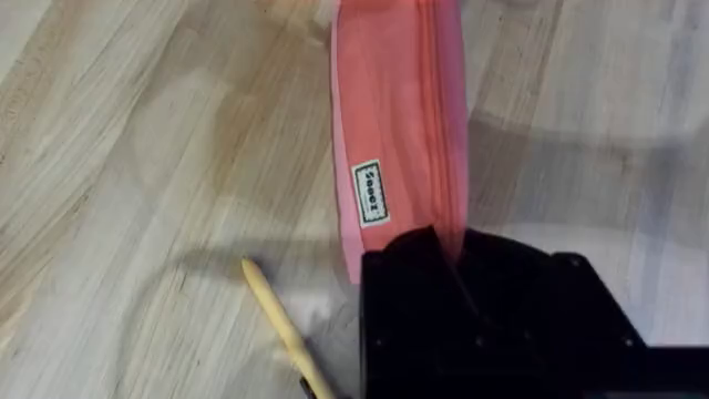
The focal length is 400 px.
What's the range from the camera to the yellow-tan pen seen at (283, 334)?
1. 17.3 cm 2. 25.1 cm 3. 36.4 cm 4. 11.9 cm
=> 2
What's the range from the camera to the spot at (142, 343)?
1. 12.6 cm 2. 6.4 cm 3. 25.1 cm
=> 3
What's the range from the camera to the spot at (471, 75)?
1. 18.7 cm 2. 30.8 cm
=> 2
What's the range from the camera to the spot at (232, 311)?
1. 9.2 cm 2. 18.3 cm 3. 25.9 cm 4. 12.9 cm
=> 3
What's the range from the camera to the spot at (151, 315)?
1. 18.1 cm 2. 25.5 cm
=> 2
